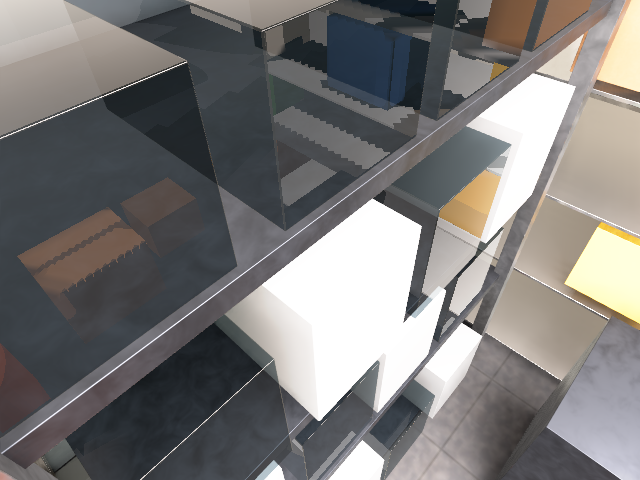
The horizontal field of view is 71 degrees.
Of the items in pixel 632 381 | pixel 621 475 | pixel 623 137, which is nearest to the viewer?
pixel 621 475

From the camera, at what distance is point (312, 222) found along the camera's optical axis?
614 mm

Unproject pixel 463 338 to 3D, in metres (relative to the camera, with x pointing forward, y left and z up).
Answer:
(2.020, -0.647, -0.444)

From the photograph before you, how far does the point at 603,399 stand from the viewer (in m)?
1.422

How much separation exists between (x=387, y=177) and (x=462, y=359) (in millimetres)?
1473

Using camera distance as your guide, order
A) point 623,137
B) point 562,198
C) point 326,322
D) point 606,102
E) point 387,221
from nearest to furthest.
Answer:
point 326,322 < point 387,221 < point 562,198 < point 623,137 < point 606,102

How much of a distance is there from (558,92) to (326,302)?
91.2cm

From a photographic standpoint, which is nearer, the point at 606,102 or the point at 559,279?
the point at 559,279

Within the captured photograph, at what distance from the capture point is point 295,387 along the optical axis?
3.151 feet

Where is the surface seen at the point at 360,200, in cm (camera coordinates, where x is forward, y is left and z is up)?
(68.4, -6.2, 6.0)

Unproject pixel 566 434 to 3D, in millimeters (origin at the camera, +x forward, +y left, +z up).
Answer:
(1351, -744, -587)

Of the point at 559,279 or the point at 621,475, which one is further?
the point at 559,279

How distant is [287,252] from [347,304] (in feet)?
0.693

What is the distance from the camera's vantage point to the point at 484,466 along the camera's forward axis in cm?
208.2

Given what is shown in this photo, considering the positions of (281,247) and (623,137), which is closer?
(281,247)

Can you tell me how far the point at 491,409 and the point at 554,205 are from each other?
3.679ft

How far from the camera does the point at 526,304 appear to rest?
2.637 metres

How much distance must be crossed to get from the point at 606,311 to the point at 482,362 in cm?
72.1

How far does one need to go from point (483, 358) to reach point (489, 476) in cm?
60.9

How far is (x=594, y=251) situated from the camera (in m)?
1.794

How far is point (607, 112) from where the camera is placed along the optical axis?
7.198 feet

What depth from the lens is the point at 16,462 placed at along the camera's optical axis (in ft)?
1.411

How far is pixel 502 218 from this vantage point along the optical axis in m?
1.331
